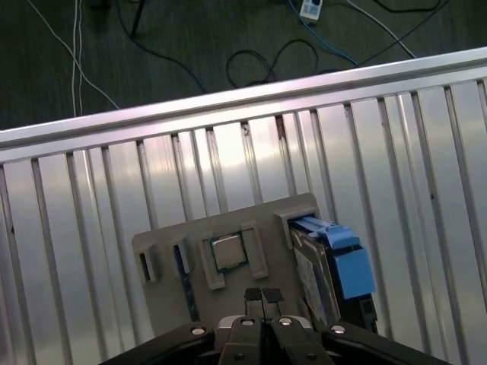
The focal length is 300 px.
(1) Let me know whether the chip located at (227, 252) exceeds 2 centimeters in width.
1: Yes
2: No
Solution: 1
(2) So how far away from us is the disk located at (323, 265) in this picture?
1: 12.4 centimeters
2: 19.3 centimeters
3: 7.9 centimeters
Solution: 2
